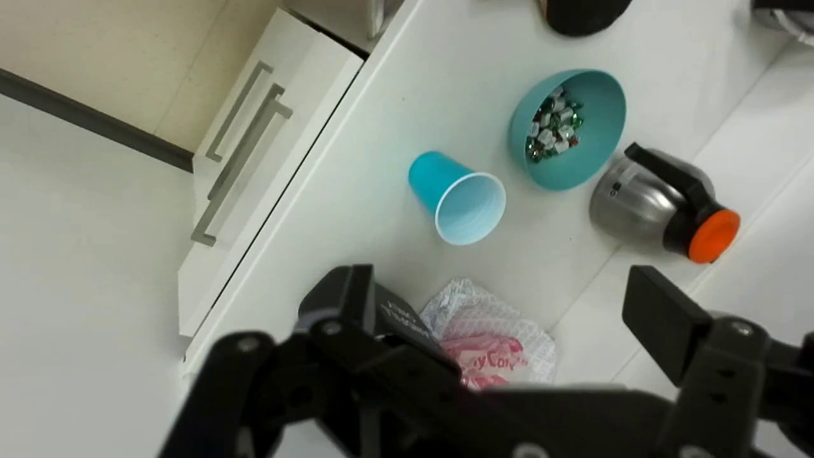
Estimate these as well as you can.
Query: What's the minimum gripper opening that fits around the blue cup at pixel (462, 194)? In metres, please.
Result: About 0.085 metres.
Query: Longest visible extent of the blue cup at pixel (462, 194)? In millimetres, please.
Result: About 127 millimetres.
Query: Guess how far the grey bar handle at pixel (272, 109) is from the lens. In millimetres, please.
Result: About 652 millimetres.
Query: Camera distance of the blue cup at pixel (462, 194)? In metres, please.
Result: About 0.585 metres.
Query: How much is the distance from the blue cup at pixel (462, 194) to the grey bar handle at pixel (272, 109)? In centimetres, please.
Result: About 29.4 centimetres.
